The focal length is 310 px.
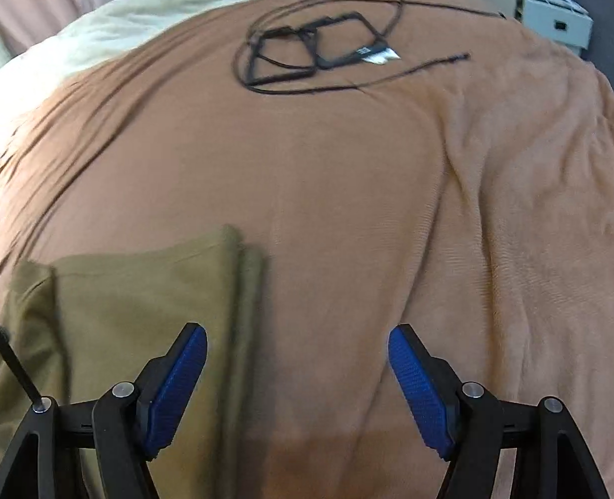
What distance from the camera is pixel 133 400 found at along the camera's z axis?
0.067 meters

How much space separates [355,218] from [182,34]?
20.73 inches

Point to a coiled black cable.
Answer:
(317, 46)

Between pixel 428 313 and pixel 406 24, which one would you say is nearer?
pixel 428 313

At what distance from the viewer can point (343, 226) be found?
216 millimetres

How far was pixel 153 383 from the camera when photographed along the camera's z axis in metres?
0.074

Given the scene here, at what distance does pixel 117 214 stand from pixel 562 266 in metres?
0.385

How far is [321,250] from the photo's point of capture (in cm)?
20.8

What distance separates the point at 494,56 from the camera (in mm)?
300

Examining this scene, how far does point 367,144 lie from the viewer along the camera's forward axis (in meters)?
0.261

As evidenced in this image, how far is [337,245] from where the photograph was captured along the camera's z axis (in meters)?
0.208

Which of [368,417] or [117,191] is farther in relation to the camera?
[117,191]

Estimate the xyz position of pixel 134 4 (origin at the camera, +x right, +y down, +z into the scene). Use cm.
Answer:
(-49.3, -71.6, 61.4)

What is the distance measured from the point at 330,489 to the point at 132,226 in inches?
10.48

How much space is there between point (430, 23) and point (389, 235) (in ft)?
1.153

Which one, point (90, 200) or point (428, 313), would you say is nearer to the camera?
point (428, 313)

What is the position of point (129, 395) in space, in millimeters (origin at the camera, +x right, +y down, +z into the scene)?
(-46, 38, 67)

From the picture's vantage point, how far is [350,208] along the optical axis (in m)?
0.224
